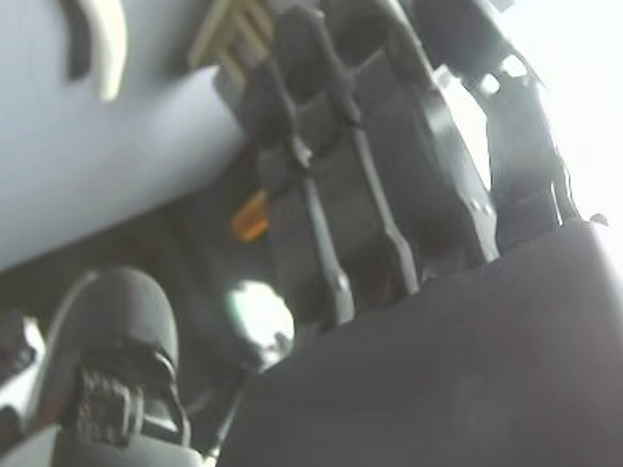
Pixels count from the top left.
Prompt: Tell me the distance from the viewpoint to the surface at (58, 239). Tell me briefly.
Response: 73.3 centimetres or so.

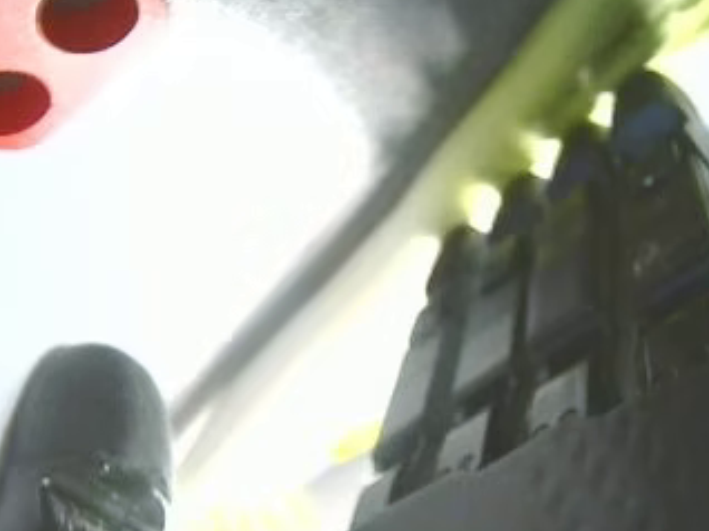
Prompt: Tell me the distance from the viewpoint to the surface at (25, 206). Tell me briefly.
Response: 16.1 centimetres or so.

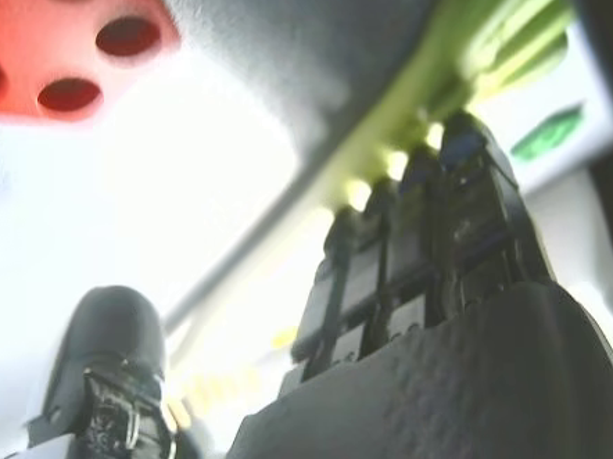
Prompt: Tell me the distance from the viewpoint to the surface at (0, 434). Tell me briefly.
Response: 38.1 centimetres or so.

